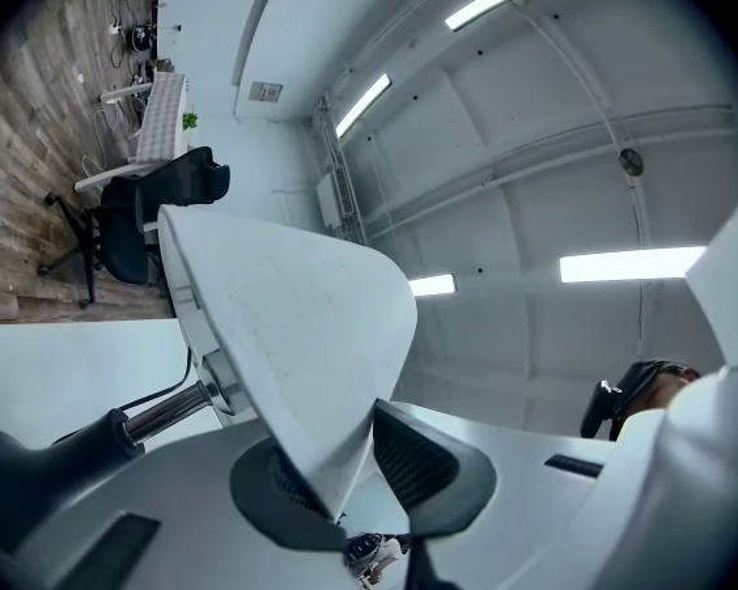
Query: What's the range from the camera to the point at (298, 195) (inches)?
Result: 136.7 in
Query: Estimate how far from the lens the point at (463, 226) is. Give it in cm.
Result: 245.0 cm
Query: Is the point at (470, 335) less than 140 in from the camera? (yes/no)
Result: Yes
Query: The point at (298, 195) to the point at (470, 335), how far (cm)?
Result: 389.1 cm
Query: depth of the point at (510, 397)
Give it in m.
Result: 2.455 m
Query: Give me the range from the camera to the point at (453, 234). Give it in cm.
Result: 260.1 cm
